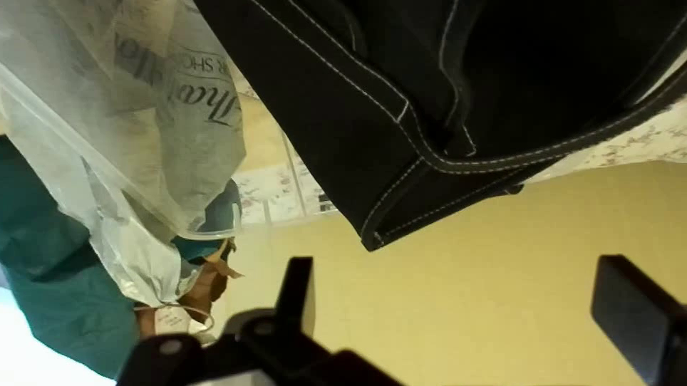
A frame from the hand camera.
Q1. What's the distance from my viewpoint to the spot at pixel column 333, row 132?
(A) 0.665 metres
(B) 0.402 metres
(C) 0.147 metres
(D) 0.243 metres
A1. B

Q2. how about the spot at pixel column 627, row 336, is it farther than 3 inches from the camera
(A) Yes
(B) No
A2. A

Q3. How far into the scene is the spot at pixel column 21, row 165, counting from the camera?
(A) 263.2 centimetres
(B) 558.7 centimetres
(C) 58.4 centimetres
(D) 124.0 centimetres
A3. C

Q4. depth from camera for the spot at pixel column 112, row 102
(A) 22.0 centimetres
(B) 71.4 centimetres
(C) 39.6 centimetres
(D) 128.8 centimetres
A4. C

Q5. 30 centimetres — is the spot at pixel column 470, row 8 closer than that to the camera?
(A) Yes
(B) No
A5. A

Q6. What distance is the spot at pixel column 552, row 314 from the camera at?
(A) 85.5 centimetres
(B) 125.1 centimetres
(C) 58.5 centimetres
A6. B

